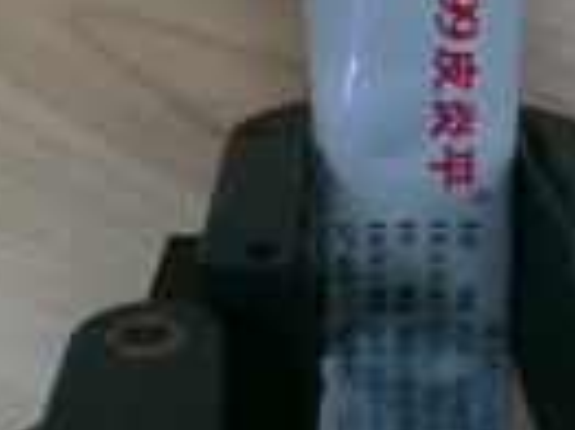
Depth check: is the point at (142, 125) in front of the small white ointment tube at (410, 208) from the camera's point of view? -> No
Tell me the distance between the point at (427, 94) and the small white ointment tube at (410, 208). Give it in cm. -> ~1.0cm
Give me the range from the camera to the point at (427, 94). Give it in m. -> ~0.078m
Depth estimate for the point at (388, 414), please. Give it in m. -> ~0.086m
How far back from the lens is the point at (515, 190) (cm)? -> ~8.4cm
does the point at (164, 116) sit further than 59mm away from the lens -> Yes
